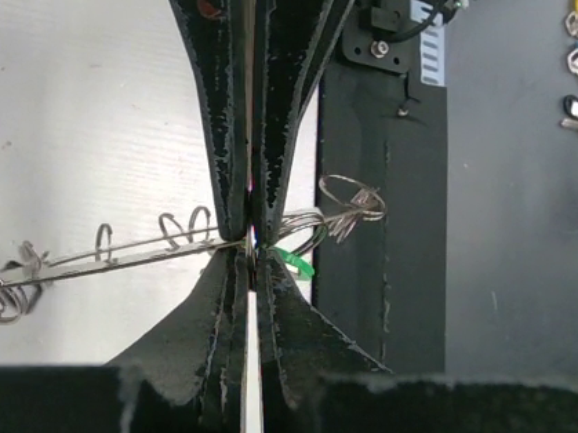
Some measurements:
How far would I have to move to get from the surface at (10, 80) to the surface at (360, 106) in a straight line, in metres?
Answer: 0.259 metres
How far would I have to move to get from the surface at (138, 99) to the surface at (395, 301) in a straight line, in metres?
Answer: 0.250 metres
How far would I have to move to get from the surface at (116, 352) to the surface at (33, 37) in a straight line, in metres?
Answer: 0.198 metres
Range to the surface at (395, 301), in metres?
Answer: 0.480 metres
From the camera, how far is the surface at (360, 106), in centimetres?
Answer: 47.6 centimetres
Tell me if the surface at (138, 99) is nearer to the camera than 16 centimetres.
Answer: no
